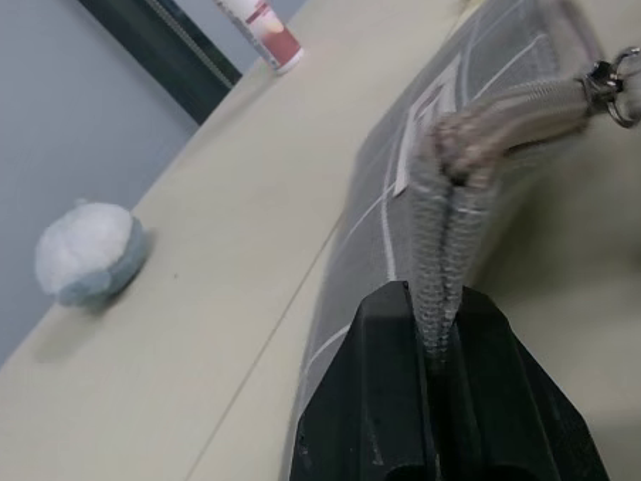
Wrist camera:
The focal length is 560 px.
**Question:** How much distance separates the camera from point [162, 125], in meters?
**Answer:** 0.968 m

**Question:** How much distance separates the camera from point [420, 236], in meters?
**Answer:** 0.072 m

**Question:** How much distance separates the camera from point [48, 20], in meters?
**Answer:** 0.865 m

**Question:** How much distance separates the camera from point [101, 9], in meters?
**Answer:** 0.892 m

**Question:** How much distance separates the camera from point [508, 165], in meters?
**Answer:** 0.071 m

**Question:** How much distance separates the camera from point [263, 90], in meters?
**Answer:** 0.580 m

